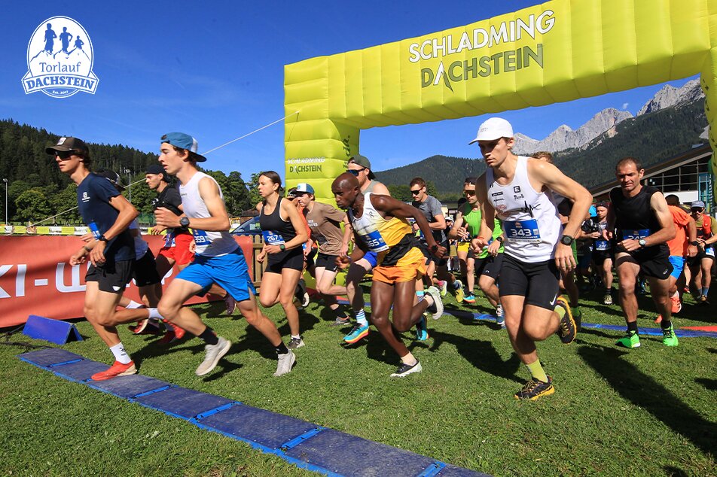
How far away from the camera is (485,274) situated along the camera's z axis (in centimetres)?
517

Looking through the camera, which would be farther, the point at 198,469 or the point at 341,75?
the point at 341,75

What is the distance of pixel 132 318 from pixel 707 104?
9178 mm

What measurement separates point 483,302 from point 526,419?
5441mm

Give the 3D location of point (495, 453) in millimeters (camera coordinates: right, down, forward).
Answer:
(814, 1273, 2434)

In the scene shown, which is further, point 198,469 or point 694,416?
point 694,416

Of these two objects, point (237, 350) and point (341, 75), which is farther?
point (341, 75)

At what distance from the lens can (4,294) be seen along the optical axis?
6.18 m

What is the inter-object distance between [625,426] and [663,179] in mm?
40254

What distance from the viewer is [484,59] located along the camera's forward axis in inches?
316

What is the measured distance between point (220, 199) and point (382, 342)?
272 cm

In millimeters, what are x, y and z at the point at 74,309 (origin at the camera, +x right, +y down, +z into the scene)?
(-4735, 1185, 6844)

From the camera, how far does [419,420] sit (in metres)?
2.92

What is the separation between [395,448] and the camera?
249 cm

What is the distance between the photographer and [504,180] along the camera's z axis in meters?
3.30

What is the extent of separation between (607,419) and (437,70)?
738 cm

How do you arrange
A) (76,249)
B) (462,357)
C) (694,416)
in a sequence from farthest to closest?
(76,249) → (462,357) → (694,416)

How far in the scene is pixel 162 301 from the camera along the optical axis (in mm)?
3654

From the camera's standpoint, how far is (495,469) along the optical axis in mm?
2273

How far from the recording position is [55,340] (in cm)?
530

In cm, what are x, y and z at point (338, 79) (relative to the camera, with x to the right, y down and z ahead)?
(-47, -374, 965)

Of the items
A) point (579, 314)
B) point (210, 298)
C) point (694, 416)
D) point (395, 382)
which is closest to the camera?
point (694, 416)

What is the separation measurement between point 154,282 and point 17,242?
3320mm
